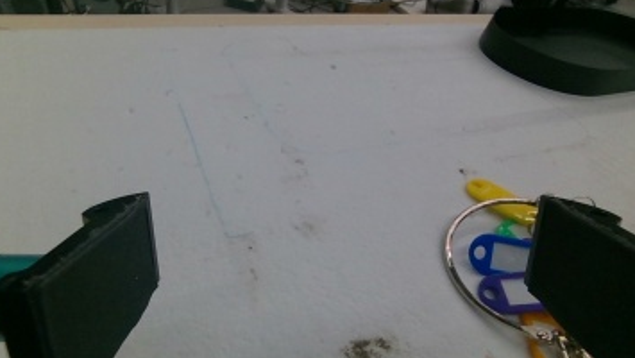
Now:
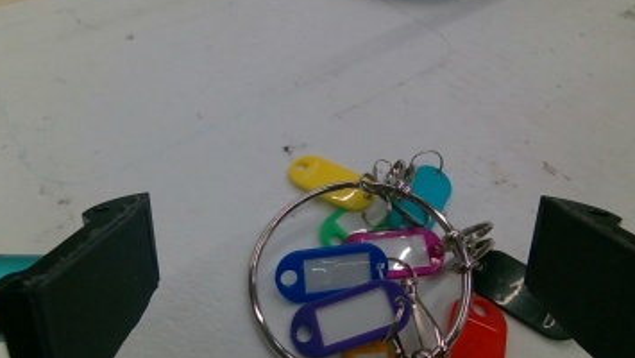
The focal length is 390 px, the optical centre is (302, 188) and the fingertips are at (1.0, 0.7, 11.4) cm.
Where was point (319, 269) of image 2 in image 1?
[504, 252]
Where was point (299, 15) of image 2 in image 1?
[461, 82]
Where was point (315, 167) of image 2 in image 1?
[488, 187]
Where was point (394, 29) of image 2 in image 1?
[540, 110]
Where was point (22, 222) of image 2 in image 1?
[271, 167]
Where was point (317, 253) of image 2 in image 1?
[505, 239]
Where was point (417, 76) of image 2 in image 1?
[562, 148]
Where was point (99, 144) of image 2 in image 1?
[319, 131]
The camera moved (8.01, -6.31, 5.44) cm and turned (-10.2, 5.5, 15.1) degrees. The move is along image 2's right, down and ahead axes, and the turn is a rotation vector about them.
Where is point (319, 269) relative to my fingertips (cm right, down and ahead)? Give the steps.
Match in image 1: (504, 252)
Lens distortion: small
With the camera's turn undone = (504, 252) rotated by (10.2, -5.5, -15.1) degrees = (459, 134)
Parallax in x = 459 - 319 = 140 px
Pixels from centre = 459 - 302 = 157 px
Depth = (focal length * move right - pixels from centre * move ahead) / parallax = (390 * 8.01 - 157 * 5.44) / 140 = (3123.9 - 854.08) / 140 = 2269.82 / 140 = 16.2 cm
Right of the camera = (x - centre x) * depth / focal length = (319 - 302) * 16.2 / 390 = 0.7 cm
Down from the camera = (y - centre y) * depth / focal length = (269 - 188) * 16.2 / 390 = 3.4 cm
Offset = (right, down, depth) - fingertips = (0.7, 3.4, 16.2) - (1.0, 0.7, 11.4) = (-0.3, 2.7, 4.8) cm
If I closed now, would that point be between the fingertips? no
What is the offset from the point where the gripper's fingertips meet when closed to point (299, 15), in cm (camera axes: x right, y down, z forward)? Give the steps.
Match in image 1: (461, 82)
Lens distortion: small
With the camera's turn undone = (461, 82) rotated by (10.2, -5.5, -15.1) degrees = (386, -28)
Parallax in x = 386 - 299 = 87 px
Pixels from centre = 386 - 302 = 84 px
Depth = (focal length * move right - pixels from centre * move ahead) / parallax = (390 * 8.01 - 84 * 5.44) / 87 = (3123.9 - 456.96) / 87 = 2666.94 / 87 = 30.7 cm
Right of the camera = (x - centre x) * depth / focal length = (299 - 302) * 30.7 / 390 = -0.2 cm
Down from the camera = (y - centre y) * depth / focal length = (15 - 188) * 30.7 / 390 = -13.6 cm
Offset = (right, down, depth) - fingertips = (-0.2, -13.6, 30.7) - (1.0, 0.7, 11.4) = (-1.2, -14.3, 19.3) cm
If I closed now, would that point be between the fingertips? no
